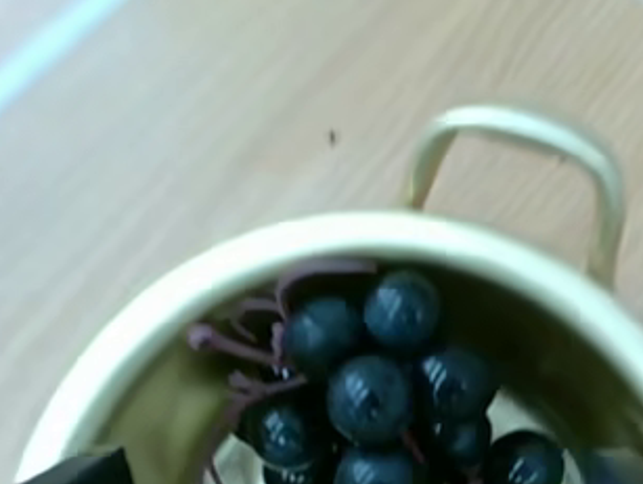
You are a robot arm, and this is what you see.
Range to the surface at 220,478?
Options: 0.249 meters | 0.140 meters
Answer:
0.249 meters
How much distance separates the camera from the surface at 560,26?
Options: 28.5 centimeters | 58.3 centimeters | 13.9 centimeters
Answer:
28.5 centimeters
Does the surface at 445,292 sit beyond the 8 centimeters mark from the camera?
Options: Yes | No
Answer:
Yes
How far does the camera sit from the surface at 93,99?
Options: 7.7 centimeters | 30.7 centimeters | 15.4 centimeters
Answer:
30.7 centimeters
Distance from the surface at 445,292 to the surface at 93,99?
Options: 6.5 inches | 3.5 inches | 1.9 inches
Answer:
6.5 inches
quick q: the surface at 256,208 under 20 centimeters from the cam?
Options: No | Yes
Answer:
No
